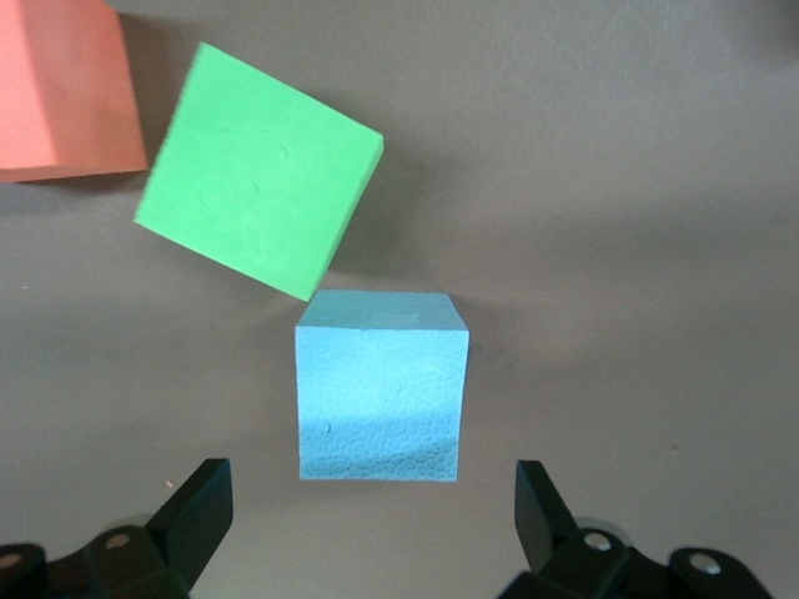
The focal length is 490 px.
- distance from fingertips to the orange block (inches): 6.5
